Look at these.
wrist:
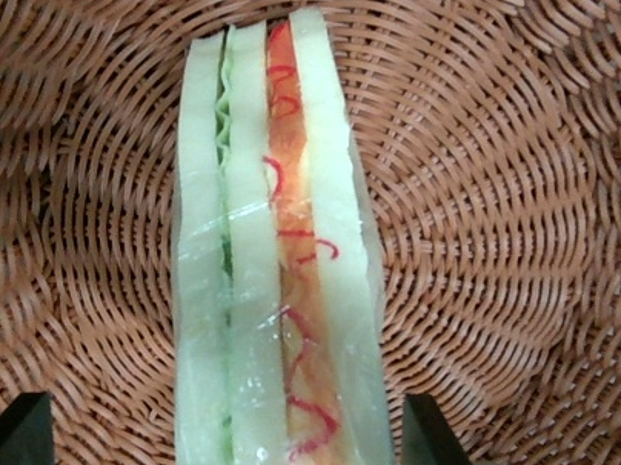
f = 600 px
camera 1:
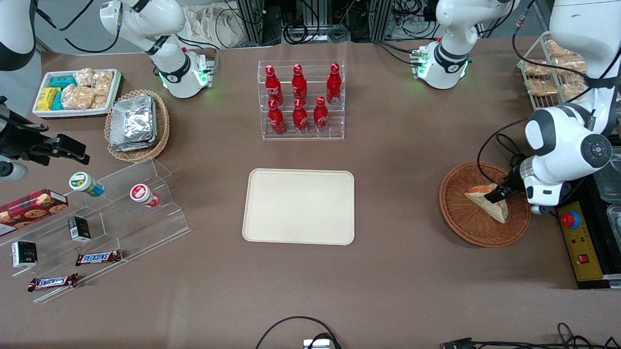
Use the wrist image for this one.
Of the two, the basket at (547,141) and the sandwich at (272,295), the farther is the basket.
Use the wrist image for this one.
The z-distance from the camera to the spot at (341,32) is 21.0 centimetres.
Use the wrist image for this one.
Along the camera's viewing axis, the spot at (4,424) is 12.6 centimetres out.
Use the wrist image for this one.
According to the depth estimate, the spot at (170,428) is 26.0 centimetres from the camera.
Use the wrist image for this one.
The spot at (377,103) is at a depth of 21.8 centimetres.
